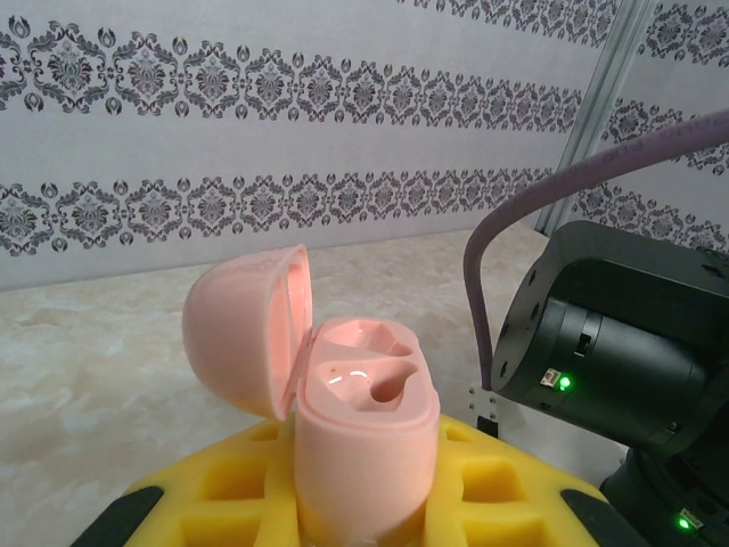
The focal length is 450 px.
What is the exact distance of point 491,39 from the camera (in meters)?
0.592

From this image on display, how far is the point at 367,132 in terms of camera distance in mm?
561

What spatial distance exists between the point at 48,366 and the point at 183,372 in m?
0.104

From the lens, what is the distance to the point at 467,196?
2.360 feet

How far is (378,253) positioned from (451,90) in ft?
0.785

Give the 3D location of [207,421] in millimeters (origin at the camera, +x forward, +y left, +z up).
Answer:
(336, 112, -108)

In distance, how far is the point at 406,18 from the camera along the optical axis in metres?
0.513

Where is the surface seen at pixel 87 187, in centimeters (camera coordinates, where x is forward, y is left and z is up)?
(42.4, 25.7, 8.6)

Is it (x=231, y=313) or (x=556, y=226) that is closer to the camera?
(x=231, y=313)

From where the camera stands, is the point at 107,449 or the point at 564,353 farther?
the point at 107,449

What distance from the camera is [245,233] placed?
53.9 cm

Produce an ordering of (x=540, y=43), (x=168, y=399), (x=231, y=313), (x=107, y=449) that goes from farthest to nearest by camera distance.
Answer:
(x=540, y=43) → (x=168, y=399) → (x=107, y=449) → (x=231, y=313)

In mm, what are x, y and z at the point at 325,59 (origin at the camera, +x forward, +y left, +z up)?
(487, 35, 237)

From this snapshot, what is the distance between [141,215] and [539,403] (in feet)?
1.427

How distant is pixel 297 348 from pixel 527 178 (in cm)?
79.5

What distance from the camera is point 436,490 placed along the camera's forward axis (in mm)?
62

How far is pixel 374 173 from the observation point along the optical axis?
598mm

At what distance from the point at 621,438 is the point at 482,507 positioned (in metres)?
0.122

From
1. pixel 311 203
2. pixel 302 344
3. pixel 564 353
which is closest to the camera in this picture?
pixel 302 344

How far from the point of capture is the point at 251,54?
1.454ft

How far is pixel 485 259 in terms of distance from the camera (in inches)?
26.05
